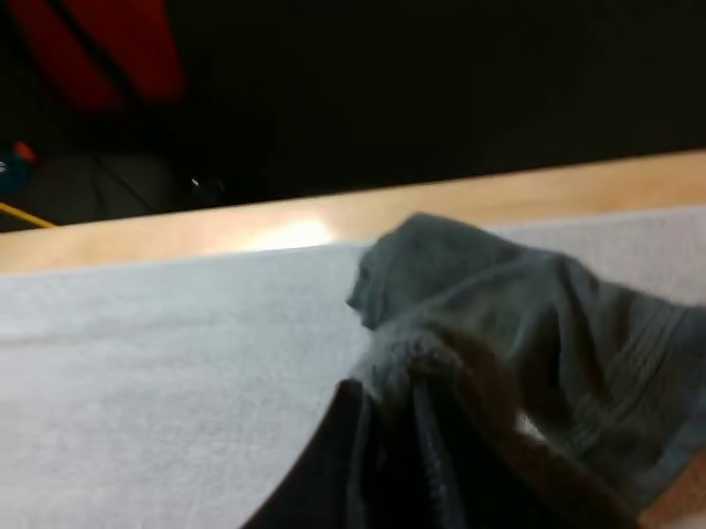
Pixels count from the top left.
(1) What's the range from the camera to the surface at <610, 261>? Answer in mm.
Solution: 511 millimeters.
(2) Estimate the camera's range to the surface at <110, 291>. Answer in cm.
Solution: 68.2 centimeters.
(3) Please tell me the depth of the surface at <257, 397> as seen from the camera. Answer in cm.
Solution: 55.1 centimeters.
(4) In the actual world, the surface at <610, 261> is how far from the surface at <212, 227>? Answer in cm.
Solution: 38.3 centimeters.
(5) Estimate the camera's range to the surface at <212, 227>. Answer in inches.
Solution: 26.9 inches.
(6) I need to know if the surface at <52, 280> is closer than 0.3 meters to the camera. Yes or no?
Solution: No.
